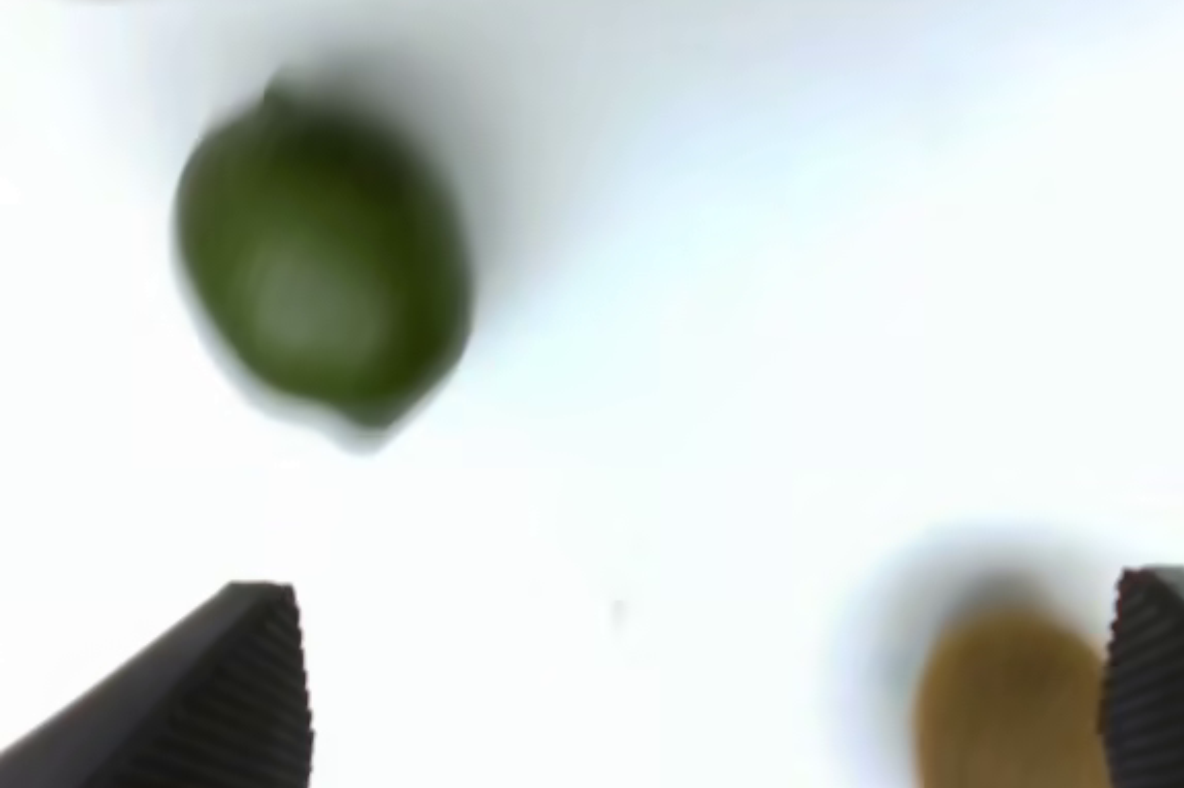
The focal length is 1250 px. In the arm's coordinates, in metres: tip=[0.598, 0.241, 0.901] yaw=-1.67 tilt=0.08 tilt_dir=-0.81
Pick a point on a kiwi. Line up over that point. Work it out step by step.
Kiwi: pixel (1011, 708)
Where the gripper would land: (640, 176)
Gap right in the picture ≈ 0.087 m
Gap up in the picture ≈ -0.126 m
Picture right, in the arm's axes = (cos(yaw), sin(yaw)) = (cos(-1.67), sin(-1.67)) = (-0.099, -0.995)
Picture up, in the arm's axes = (-sin(yaw), cos(yaw)) = (0.995, -0.099)
Move = gap right · picture right + gap up · picture up = 0.087 · (-0.099, -0.995) + (-0.126) · (0.995, -0.099) = (-0.134, -0.074) m
Goal = tip + move = (0.598, 0.241) + (-0.134, -0.074) = (0.464, 0.167) m
Distance to move = √((-0.134)² + (-0.074)²) = 0.153 m
Already lined up (within 0.02 m)? 0.153 ≥ 0.02, so no
